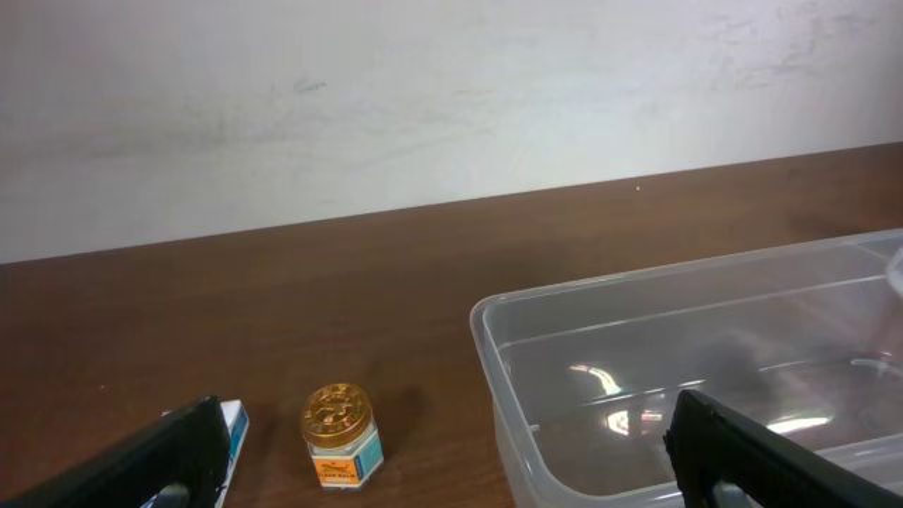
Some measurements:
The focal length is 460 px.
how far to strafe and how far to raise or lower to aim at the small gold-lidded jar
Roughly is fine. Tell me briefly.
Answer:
6cm to the left and 12cm down.
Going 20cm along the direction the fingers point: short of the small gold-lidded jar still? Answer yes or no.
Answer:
no
